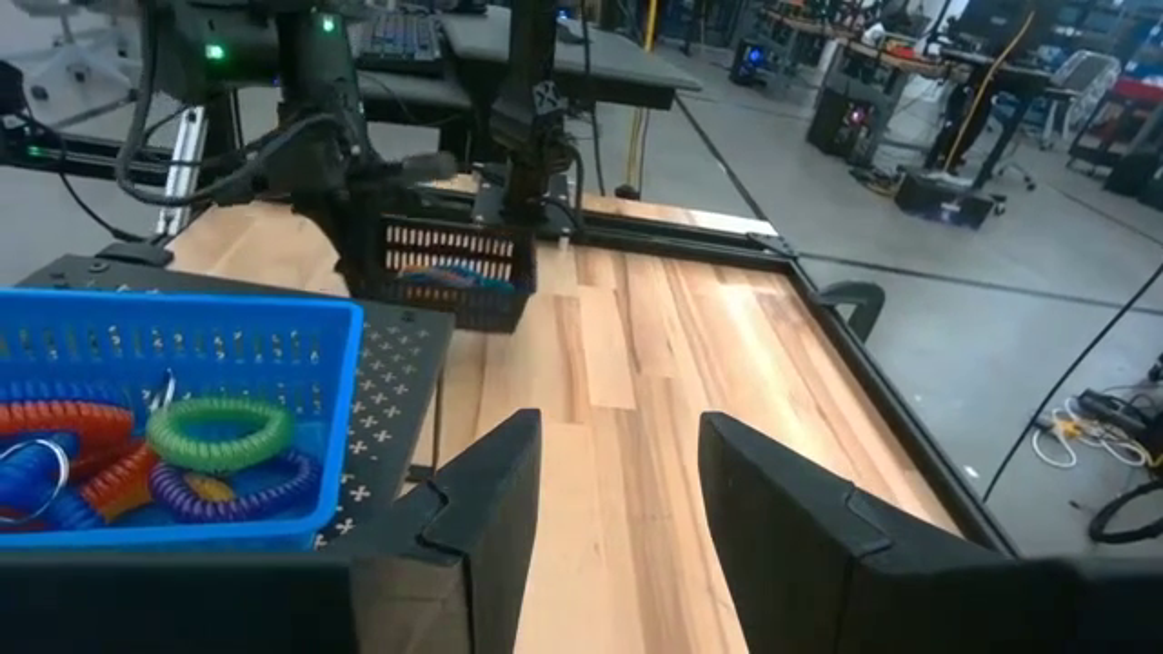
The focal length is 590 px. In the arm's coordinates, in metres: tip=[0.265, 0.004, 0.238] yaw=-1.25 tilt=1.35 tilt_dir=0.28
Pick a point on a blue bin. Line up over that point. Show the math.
Blue bin: at (268, 347)
Going straight down, the gripper lands: below the image
Gap right in the image ~ -0.123 m
Gap up in the image ~ 0.114 m
Image right, in the arm's axes = (cos(yaw), sin(yaw)) = (cos(-1.25), sin(-1.25)) = (0.315, -0.949)
Image up, in the arm's axes = (-sin(yaw), cos(yaw)) = (0.949, 0.315)
Move = gap right * image right + gap up * image up = -0.123 * (0.315, -0.949) + 0.114 * (0.949, 0.315) = (0.069, 0.153) m
Goal = tip + move = (0.265, 0.004) + (0.069, 0.153) = (0.334, 0.157) m
Distance to move = sqrt(0.069**2 + 0.153**2) = 0.168 m
Lined up before the move (within 0.02 m)? 0.168 >= 0.02, so no
